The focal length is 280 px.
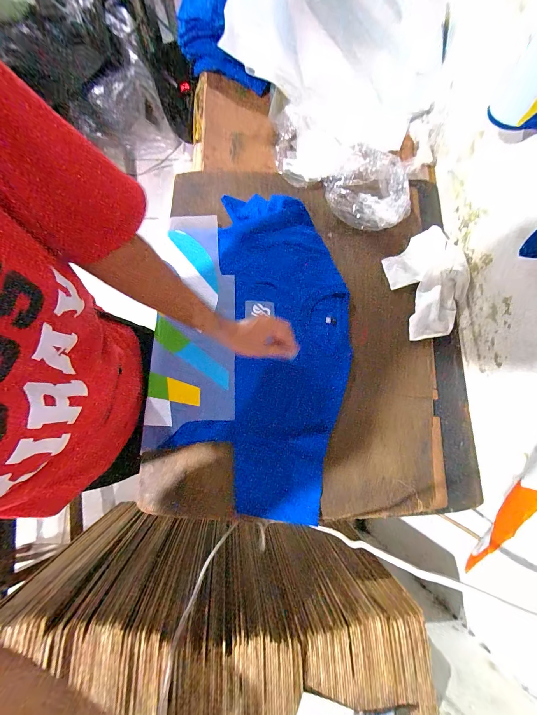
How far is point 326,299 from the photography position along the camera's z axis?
642mm

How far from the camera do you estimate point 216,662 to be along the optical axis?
1.525ft

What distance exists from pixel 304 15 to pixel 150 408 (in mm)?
1071

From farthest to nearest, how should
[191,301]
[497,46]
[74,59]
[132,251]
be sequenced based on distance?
[74,59] → [497,46] → [191,301] → [132,251]

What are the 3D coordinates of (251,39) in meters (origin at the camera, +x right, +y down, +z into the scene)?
(-0.047, -0.881, 0.782)

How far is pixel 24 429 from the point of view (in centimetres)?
24.7

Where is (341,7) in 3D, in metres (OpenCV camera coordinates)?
(0.201, -0.972, 0.784)

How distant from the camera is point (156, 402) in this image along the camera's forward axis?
574 millimetres

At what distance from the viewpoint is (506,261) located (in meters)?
0.531

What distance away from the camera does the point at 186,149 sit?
5.409 ft

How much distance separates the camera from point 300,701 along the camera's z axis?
0.446m

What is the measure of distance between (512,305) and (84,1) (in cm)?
202.2

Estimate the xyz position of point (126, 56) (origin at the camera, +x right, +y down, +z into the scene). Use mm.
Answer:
(-725, -1543, 1446)

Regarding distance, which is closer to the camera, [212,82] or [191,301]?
[191,301]

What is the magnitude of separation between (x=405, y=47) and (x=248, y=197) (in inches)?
24.84

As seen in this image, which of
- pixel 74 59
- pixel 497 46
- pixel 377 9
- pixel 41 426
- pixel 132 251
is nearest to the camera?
pixel 41 426

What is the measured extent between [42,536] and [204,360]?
1.240m

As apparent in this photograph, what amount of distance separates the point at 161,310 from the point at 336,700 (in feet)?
2.231

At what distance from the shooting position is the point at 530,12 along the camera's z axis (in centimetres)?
49.6

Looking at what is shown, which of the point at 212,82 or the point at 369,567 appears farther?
the point at 212,82

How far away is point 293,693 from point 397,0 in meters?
1.590

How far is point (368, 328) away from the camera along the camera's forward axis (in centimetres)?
64.7
